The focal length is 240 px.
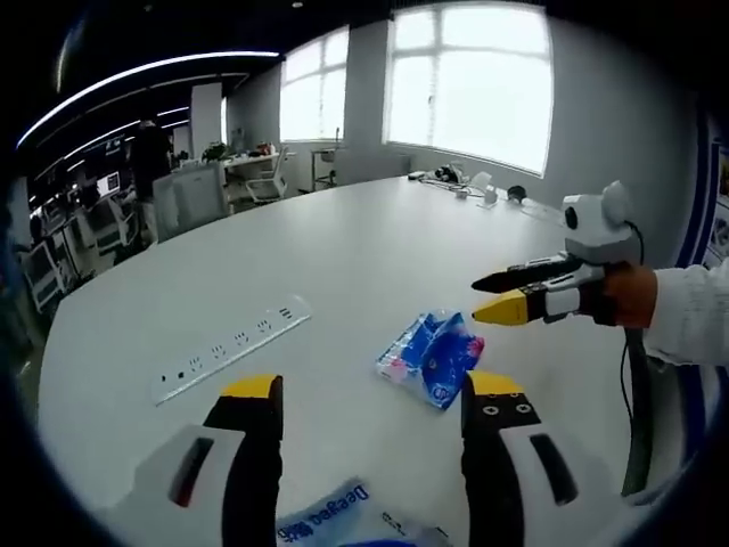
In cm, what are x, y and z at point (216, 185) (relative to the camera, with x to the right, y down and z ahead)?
(-88.6, -49.2, 110.2)

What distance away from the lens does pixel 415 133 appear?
2194 mm

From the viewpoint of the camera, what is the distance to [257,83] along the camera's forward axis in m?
3.467

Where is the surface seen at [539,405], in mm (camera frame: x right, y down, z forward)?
(220, 176, 222)

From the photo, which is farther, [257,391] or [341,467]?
[341,467]

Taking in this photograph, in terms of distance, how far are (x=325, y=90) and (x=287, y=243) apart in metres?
3.282

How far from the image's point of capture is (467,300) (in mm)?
411

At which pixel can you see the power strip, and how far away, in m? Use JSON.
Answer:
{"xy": [234, 348], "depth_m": 0.290}

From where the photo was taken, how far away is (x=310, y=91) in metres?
2.822

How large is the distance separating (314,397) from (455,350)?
19.1cm

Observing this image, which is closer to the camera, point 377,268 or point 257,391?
point 257,391

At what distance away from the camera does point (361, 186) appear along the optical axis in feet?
3.627

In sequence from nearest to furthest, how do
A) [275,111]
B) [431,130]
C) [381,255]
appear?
1. [381,255]
2. [431,130]
3. [275,111]

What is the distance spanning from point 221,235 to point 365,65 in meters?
2.764

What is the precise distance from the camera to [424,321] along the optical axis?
351 mm

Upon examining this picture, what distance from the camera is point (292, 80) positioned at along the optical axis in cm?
292.4

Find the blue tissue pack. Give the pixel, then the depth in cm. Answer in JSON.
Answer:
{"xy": [432, 357], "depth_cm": 28.2}

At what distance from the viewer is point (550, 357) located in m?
0.287

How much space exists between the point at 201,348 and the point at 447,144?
2.423m
